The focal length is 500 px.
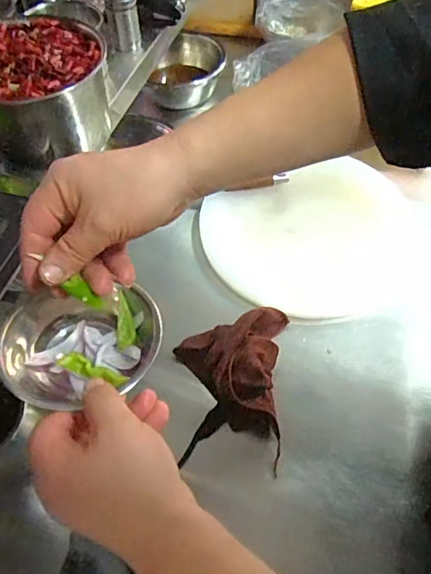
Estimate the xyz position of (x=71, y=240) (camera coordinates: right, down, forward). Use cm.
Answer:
(-10.2, -3.5, 36.5)

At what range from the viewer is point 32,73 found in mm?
485

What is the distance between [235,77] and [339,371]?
687 mm

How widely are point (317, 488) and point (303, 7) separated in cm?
104.9

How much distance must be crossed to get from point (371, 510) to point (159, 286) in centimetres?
45.0

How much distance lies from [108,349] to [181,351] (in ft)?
0.935

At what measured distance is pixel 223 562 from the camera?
33.2 cm

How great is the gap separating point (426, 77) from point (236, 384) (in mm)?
457

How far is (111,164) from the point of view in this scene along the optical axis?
1.152 ft

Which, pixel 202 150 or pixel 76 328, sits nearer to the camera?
pixel 202 150

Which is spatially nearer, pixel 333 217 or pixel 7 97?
pixel 7 97

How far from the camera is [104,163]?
350 mm

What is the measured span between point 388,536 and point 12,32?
2.313ft

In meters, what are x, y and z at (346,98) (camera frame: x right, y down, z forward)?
(0.097, -0.141, 0.354)

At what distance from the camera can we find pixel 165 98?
100.9 cm

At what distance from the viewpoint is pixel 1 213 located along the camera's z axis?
52.2 centimetres

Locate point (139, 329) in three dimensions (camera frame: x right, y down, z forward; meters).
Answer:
(-0.067, 0.036, 0.460)

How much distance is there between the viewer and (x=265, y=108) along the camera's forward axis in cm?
35.8

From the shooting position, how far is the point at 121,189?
350mm

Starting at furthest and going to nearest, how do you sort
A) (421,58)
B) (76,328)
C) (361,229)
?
(361,229) > (76,328) > (421,58)

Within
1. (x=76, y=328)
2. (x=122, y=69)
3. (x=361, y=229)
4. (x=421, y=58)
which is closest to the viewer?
(x=421, y=58)

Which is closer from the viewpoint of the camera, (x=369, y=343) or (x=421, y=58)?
(x=421, y=58)

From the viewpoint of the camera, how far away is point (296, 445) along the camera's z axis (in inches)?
26.72
